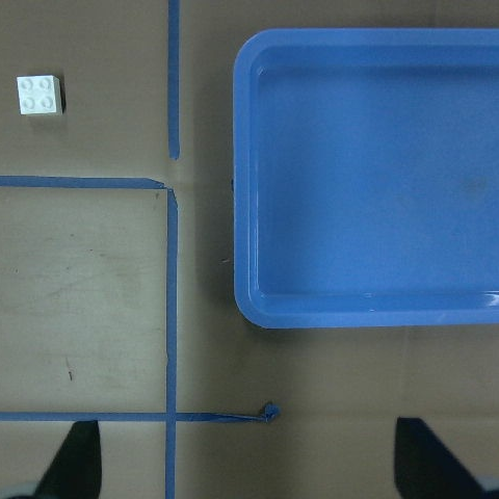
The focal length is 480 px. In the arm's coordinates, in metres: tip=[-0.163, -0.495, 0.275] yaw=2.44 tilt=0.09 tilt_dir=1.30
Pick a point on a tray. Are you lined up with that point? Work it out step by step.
Tray: at (389, 203)
Spot straight below the gripper: (216, 254)
Error right in the image ≈ 0.158 m
Error up in the image ≈ 0.043 m
Image right, in the arm's axes = (cos(yaw), sin(yaw)) = (cos(2.44), sin(2.44)) = (-0.764, 0.645)
Image up, in the arm's axes = (-sin(yaw), cos(yaw)) = (-0.645, -0.764)
Move = error right × image right + error up × image up = 0.158 × (-0.764, 0.645) + 0.043 × (-0.645, -0.764) = (-0.148, 0.069) m
New position = tip + move = (-0.163, -0.495) + (-0.148, 0.069) = (-0.311, -0.426) m
Length of the move = √((-0.148)² + 0.069²) = 0.163 m
Lined up (within 0.02 m)? 0.163 ≥ 0.02, so no
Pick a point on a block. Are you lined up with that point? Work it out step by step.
Block: at (40, 98)
Spot straight below the gripper: (216, 254)
Error right in the image ≈ -0.146 m
Error up in the image ≈ 0.141 m
Image right, in the arm's axes = (cos(yaw), sin(yaw)) = (cos(2.44), sin(2.44)) = (-0.764, 0.645)
Image up, in the arm's axes = (-sin(yaw), cos(yaw)) = (-0.645, -0.764)
Move = error right × image right + error up × image up = -0.146 × (-0.764, 0.645) + 0.141 × (-0.645, -0.764) = (0.021, -0.202) m
New position = tip + move = (-0.163, -0.495) + (0.021, -0.202) = (-0.142, -0.697) m
Length of the move = √(0.021² + (-0.202)²) = 0.203 m
Lined up (within 0.02 m)? 0.203 ≥ 0.02, so no
